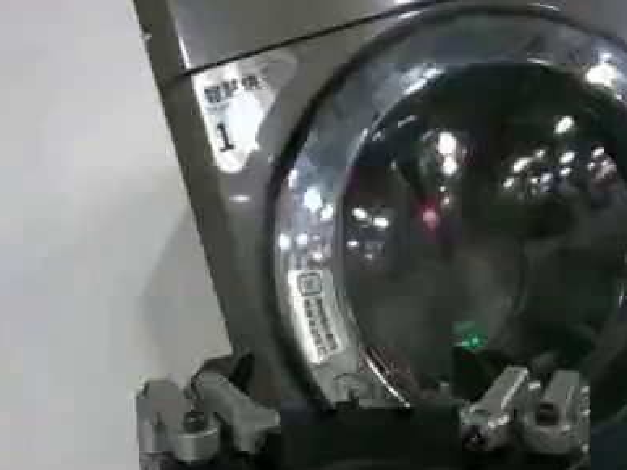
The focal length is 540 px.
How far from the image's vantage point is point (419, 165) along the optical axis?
0.657 metres

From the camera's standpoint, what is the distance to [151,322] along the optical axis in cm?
131.7

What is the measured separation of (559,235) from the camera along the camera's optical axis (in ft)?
2.192

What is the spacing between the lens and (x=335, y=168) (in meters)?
0.614

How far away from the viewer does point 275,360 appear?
2.008 feet

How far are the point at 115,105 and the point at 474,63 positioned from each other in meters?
1.024

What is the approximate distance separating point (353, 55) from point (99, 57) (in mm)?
984

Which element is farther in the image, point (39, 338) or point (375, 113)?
point (39, 338)

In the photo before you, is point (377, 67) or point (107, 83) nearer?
point (377, 67)

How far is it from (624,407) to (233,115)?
0.576m

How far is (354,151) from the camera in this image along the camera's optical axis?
61.4 cm

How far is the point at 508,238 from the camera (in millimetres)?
669

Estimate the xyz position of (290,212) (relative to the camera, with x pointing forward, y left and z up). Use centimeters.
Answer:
(60.6, 2.6, 2.5)

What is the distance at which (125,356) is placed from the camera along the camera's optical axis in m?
1.306

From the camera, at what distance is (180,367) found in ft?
4.292

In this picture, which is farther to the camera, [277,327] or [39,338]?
[39,338]

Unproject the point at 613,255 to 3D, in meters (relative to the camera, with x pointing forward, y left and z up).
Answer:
(0.663, -0.383, -0.027)

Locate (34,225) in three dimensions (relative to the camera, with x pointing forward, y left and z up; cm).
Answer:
(132.9, 68.1, 2.4)

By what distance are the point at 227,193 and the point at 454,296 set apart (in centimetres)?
30.3

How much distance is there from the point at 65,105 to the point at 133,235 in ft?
1.225

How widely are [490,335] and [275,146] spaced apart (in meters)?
0.350
